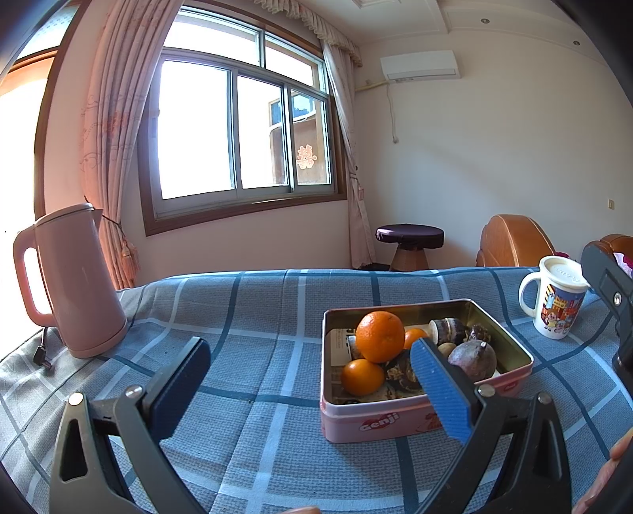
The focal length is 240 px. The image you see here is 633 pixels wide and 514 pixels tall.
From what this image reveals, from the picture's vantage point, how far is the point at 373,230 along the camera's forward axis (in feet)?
8.320

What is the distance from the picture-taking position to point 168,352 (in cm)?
28.4

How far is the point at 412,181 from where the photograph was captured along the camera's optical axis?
2.167 meters

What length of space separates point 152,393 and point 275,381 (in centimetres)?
18.8

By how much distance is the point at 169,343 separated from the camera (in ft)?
0.984

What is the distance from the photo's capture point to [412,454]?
135 millimetres

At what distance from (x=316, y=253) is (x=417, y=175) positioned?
1304mm

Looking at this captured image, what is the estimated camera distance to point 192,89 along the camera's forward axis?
0.999 metres

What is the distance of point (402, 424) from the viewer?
0.472ft

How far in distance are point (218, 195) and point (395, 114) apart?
77.25 inches

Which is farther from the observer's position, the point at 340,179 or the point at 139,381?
the point at 340,179

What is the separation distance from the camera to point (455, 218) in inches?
79.19

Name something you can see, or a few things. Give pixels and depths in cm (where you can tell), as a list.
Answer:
- purple round fruit (472, 359): 16.9 cm
- pink tin box (395, 419): 14.2 cm
- pink kettle (75, 285)
- white cartoon mug (556, 300)

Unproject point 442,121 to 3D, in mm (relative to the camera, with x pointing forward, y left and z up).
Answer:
(1751, -1290, 1449)

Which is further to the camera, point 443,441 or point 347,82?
point 347,82

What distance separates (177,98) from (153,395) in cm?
150.5

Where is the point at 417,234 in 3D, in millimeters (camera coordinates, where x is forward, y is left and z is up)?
(1792, -868, 292)

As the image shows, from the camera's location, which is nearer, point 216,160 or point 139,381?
point 139,381
